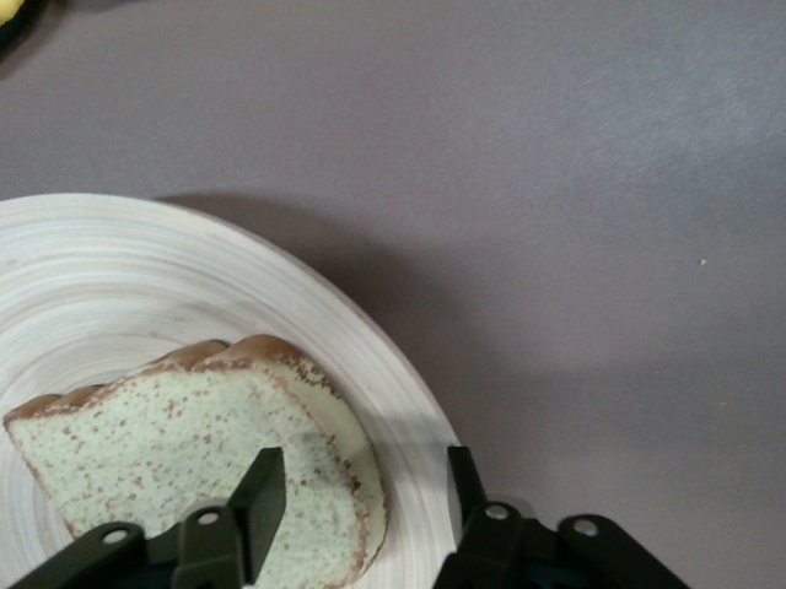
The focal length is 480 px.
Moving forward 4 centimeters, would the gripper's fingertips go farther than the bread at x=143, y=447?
Yes.
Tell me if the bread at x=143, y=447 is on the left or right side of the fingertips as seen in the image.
left
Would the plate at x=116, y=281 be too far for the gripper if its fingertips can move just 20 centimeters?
No.
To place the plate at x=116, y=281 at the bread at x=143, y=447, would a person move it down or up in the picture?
down
